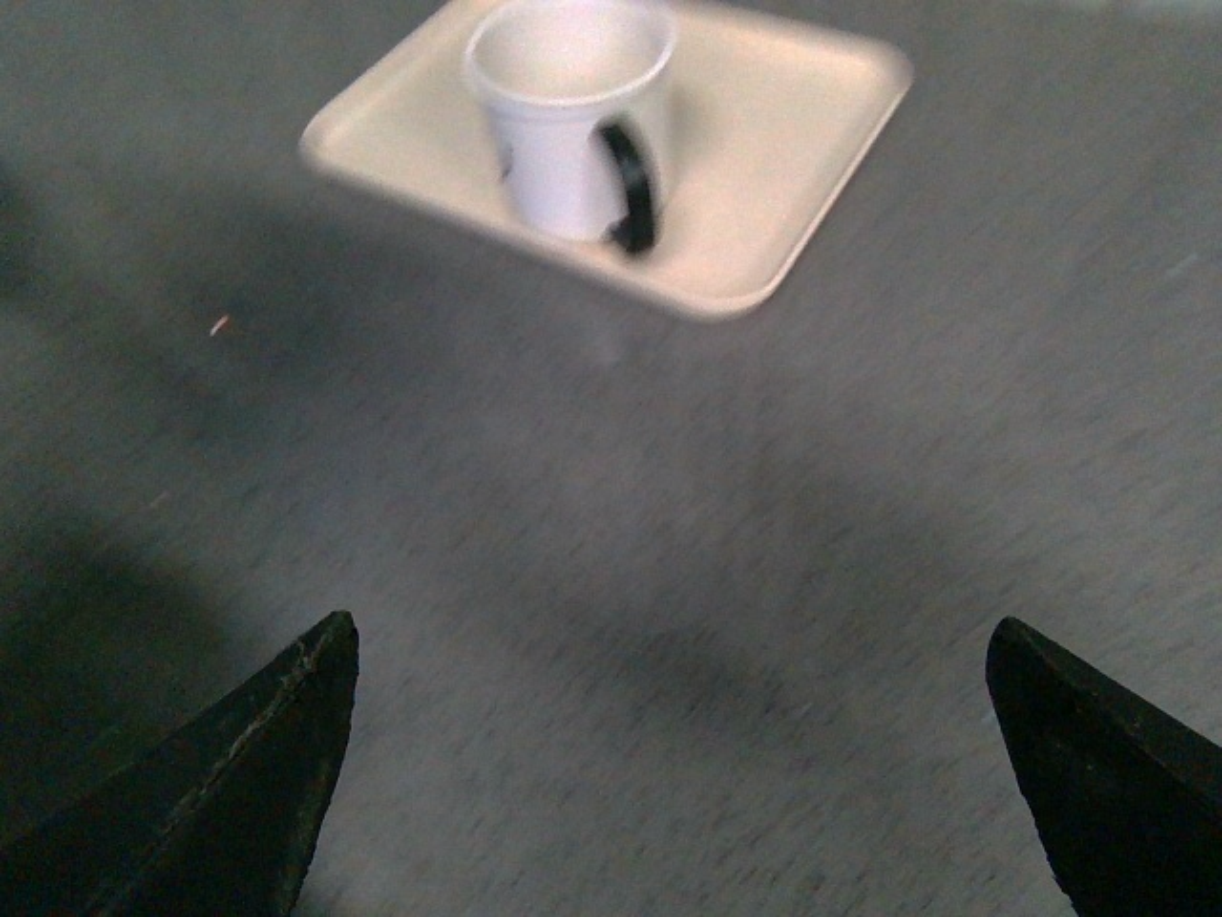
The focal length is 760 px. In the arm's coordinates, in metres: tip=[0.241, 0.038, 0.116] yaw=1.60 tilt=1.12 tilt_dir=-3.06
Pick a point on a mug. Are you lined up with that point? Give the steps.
Mug: pixel (569, 75)
Going straight down, the gripper lands at: (686, 840)
Gap right in the picture: about -0.041 m
Gap up in the picture: about 0.328 m
Picture right, in the arm's axes = (cos(yaw), sin(yaw)) = (cos(1.60), sin(1.60)) = (-0.029, 1.000)
Picture up, in the arm's axes = (-sin(yaw), cos(yaw)) = (-1.000, -0.029)
Move = gap right * picture right + gap up * picture up = -0.041 * (-0.029, 1.000) + 0.328 * (-1.000, -0.029) = (-0.327, -0.051) m
New position = tip + move = (0.241, 0.038) + (-0.327, -0.051) = (-0.086, -0.013) m
Length of the move = sqrt((-0.327)^2 + (-0.051)^2) = 0.331 m
Lined up (within 0.02 m)? 0.331 >= 0.02, so no
